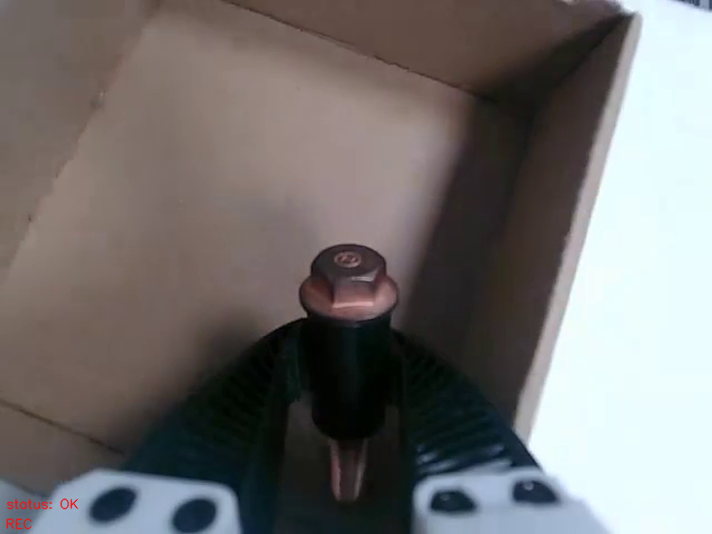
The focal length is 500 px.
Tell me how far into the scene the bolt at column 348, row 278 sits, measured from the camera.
In this image, the depth of the bolt at column 348, row 278 is roughly 4.4 inches.

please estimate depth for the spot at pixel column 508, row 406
The spot at pixel column 508, row 406 lies at roughly 4.3 inches from the camera.

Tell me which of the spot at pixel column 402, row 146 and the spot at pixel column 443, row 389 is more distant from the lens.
When the spot at pixel column 402, row 146 and the spot at pixel column 443, row 389 are compared by camera distance, the farther is the spot at pixel column 402, row 146.

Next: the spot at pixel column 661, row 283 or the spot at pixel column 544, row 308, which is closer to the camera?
The spot at pixel column 661, row 283 and the spot at pixel column 544, row 308 differ in depth, and the closer of them is the spot at pixel column 544, row 308.

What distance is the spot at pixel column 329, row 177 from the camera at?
Looking through the camera, the spot at pixel column 329, row 177 is about 6.8 inches away.

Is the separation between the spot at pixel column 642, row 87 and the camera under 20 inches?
Yep.

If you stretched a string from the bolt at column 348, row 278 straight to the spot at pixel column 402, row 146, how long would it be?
The distance from the bolt at column 348, row 278 to the spot at pixel column 402, row 146 is 3.1 inches.

